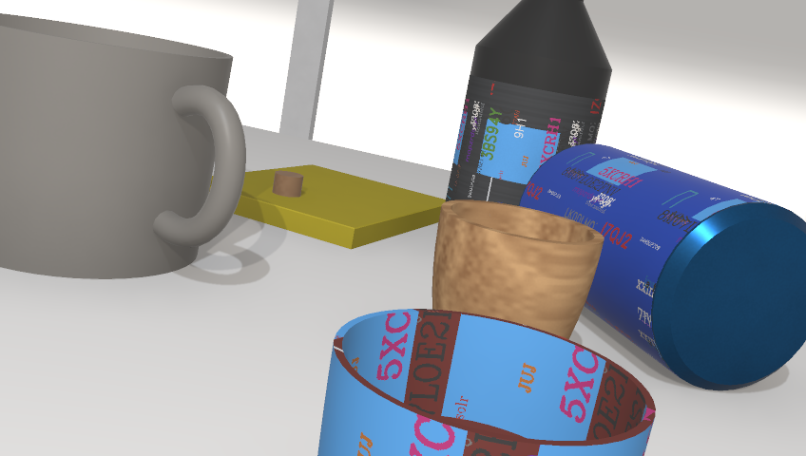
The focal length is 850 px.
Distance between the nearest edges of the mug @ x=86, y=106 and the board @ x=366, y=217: 5.1 cm
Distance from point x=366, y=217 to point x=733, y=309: 18.6 cm
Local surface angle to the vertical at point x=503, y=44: 35 deg
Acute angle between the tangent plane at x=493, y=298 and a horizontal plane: 83 deg
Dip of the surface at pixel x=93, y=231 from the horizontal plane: 87 deg
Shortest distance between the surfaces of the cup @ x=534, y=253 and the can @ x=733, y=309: 1.8 cm
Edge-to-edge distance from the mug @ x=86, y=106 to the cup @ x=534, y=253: 6.5 cm
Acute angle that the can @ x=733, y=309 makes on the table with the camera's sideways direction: 75 deg
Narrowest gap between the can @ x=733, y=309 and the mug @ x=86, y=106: 12.8 cm
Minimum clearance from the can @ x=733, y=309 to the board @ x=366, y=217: 6.7 cm
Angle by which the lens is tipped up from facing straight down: 77 deg
